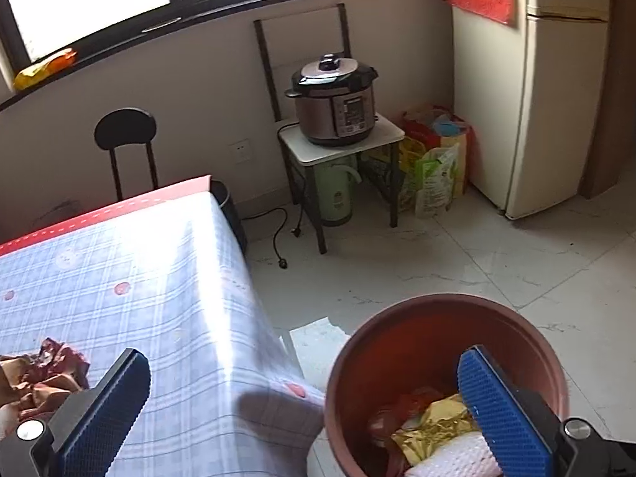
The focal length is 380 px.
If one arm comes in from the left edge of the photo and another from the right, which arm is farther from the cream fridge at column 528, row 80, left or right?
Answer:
left
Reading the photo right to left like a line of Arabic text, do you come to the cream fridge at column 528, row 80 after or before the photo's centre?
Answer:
before
